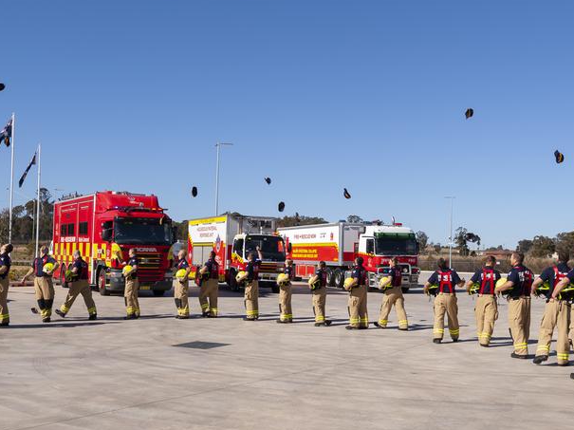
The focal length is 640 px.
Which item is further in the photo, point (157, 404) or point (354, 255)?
point (354, 255)

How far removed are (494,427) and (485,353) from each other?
5722 millimetres

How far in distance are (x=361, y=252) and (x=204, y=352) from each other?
65.4ft

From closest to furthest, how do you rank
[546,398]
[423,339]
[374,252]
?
1. [546,398]
2. [423,339]
3. [374,252]

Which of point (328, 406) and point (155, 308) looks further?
point (155, 308)

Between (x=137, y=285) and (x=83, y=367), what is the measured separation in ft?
24.1

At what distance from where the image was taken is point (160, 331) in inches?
583

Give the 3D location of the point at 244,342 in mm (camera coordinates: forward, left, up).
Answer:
(13324, 887, -2645)

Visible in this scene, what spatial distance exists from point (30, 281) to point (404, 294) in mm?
18498

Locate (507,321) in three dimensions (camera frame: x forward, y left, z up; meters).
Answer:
(18.56, -6.39, -3.08)

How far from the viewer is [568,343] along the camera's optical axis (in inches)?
439

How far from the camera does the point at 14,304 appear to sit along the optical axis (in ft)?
67.2

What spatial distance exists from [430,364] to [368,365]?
1123mm

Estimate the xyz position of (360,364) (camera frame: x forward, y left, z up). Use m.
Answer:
(10.80, -1.23, -2.53)

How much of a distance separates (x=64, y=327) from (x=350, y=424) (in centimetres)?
1032

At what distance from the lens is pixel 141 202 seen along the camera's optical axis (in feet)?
81.4

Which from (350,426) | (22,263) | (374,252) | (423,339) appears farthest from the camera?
(22,263)

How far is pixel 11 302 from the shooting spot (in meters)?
21.2

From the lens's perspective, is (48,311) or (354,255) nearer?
(48,311)

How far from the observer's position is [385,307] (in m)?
15.8

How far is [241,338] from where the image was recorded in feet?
45.6

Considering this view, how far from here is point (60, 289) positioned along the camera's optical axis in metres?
27.9

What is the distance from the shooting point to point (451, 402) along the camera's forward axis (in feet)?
26.5
